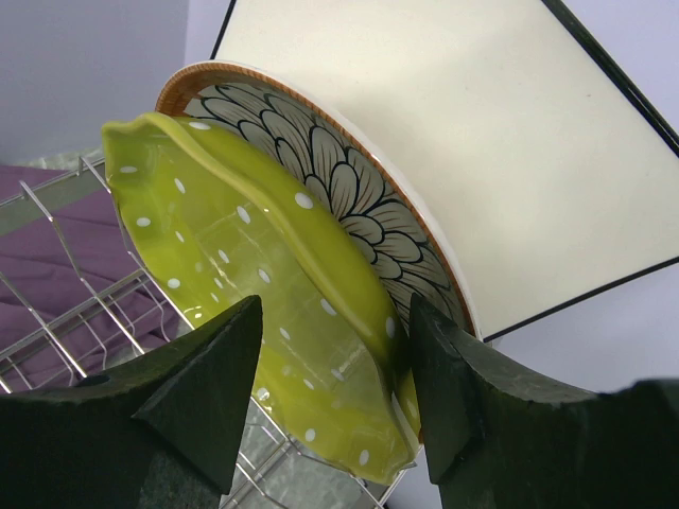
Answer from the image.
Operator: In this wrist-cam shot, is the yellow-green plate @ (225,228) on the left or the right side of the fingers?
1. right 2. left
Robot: 2. left
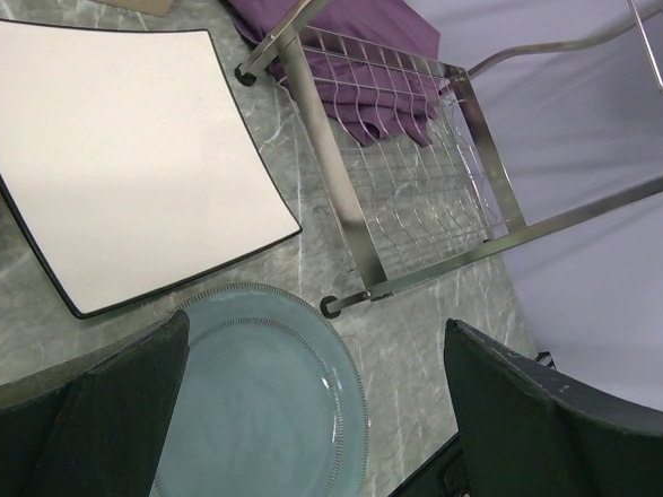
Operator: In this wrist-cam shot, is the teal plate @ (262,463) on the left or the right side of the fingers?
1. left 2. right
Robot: 1. left
